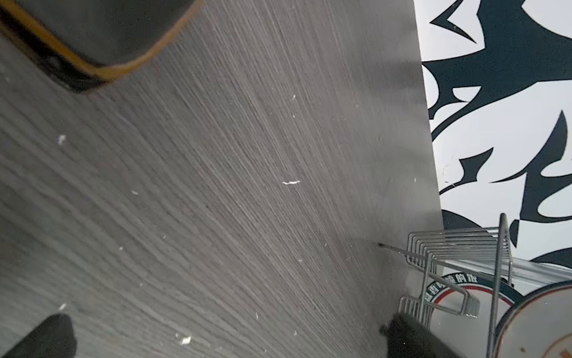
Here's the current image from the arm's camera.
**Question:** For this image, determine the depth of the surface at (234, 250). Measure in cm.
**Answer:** 19.5 cm

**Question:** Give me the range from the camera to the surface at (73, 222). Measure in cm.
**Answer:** 11.1 cm

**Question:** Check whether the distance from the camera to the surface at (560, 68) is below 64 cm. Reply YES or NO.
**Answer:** YES

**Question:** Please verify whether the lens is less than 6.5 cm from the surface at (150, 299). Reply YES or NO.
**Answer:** NO

